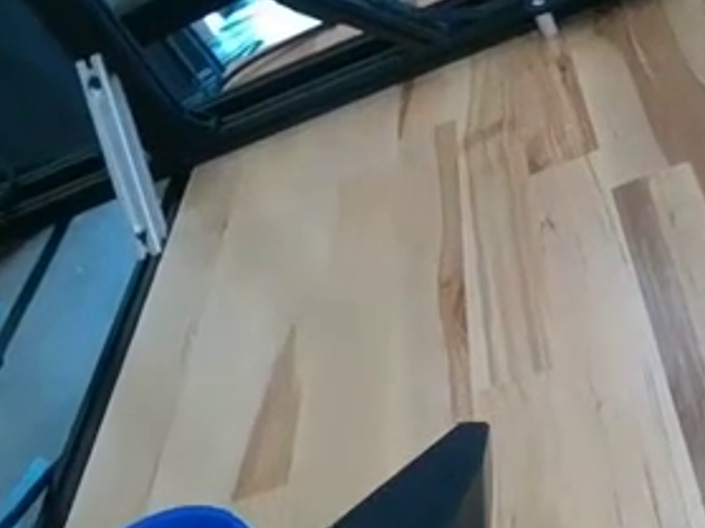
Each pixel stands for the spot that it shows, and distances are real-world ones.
[request] Quick check: how far is the spot at <579, 1> from the spot at <185, 102>?
[reply] About 32.3 cm.
[request] Depth reading at the spot at <309, 312>?
[reply] About 48.8 cm.
[request] does the spot at <170, 304> sit further than 80 cm away from the lens
Write 1 for yes and 0 for no.
[reply] 0
